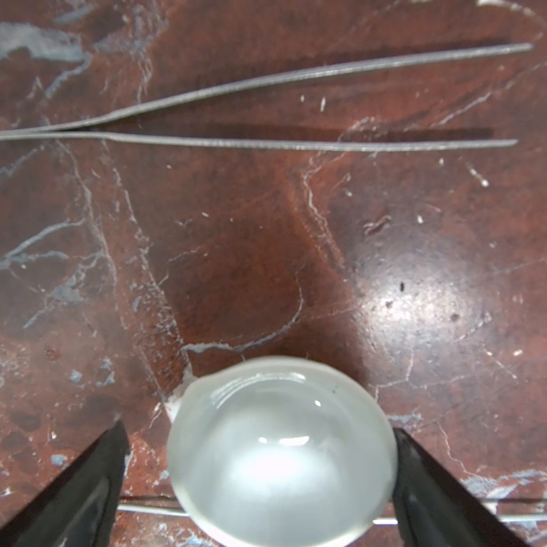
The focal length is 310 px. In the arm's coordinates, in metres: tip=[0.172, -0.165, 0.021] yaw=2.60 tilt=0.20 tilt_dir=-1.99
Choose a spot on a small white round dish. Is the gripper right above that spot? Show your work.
Small white round dish: pixel (280, 455)
Going straight down, the gripper lands at: (251, 449)
Gap right in the picture ≈ 0.008 m
Gap up in the picture ≈ 0.000 m
Picture right, in the arm's axes = (cos(yaw), sin(yaw)) = (cos(2.60), sin(2.60)) = (-0.857, 0.516)
Picture up, in the arm's axes = (-sin(yaw), cos(yaw)) = (-0.516, -0.857)
Move = gap right × picture right + gap up × picture up = 0.008 × (-0.857, 0.516) + 0.000 × (-0.516, -0.857) = (-0.007, 0.004) m
Goal = tip + move = (0.172, -0.165) + (-0.007, 0.004) = (0.165, -0.161) m
Length of the move = √((-0.007)² + 0.004²) = 0.008 m
Lined up (within 0.02 m)? 0.008 < 0.02, so yes
